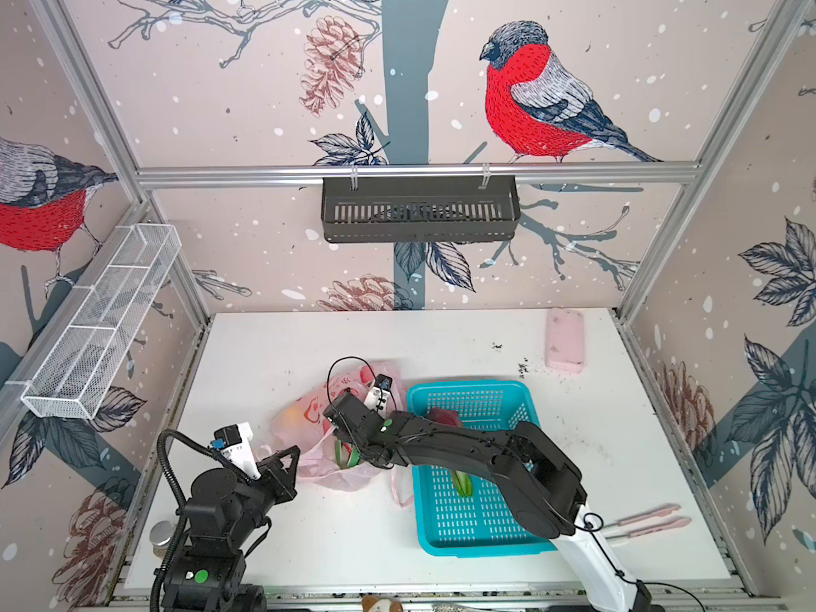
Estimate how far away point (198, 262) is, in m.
1.16
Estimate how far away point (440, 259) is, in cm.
118.1
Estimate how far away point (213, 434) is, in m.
0.68
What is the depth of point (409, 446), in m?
0.67
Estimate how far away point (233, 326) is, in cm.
125.9
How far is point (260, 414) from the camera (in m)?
1.04
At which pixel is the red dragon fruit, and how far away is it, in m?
(436, 415), 0.932 m
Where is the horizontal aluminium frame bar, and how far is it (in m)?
(144, 175), 0.963 m
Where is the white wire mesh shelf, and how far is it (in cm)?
(83, 356), 74.5 cm
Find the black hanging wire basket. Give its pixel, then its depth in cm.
(393, 208), 109.9 cm
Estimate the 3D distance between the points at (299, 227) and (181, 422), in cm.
54.4
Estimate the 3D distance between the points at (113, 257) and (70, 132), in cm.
27.1
